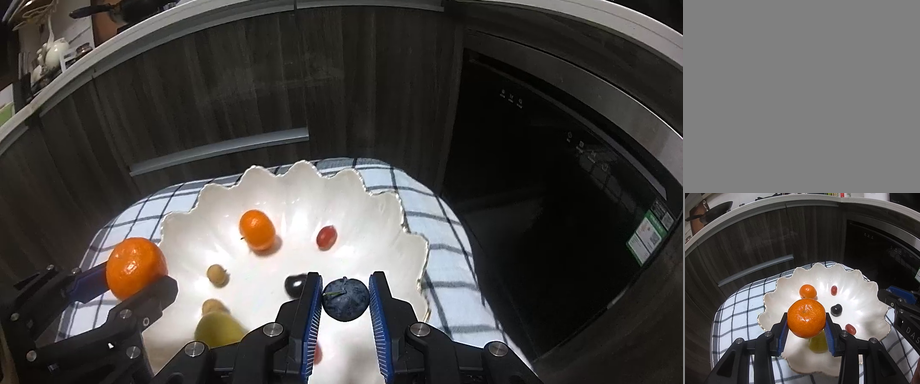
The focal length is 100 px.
Where along the depth axis is the large orange mandarin at column 807, row 317, counting from the camera (centimetres)?
9.4
The blue-and-white checked cloth at column 738, row 309 and the green pear at column 818, row 343: distance (centimetres)?
27.5
Say whether the spot at column 746, row 219 is located less than 80 cm from the camera that shot this.
yes
Is the green pear at column 818, row 343 located more distant from the camera compared to the blue-and-white checked cloth at column 738, row 309?
no
Find the difference in distance from the camera, the black built-in appliance at column 881, row 254 versus the dark plum at column 836, row 310. [centimetres]
18.4
What is the distance between the camera and the small mandarin at column 807, row 290 (centimetres)?
25.3
camera to the spot at column 871, row 243 distance pls
[centimetres]
43.9
